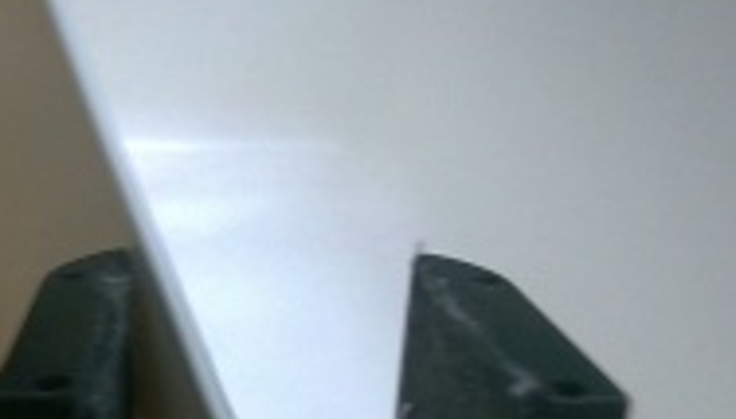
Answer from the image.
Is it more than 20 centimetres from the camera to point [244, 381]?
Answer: Yep.
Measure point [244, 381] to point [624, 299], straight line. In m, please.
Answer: Roughly 0.125 metres.
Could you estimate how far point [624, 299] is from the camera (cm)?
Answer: Roughly 29.2 centimetres.
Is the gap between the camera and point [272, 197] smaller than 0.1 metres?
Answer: Nope.
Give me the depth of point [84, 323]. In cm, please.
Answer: Roughly 8.4 centimetres.
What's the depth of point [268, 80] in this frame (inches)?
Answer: Roughly 13.0 inches.
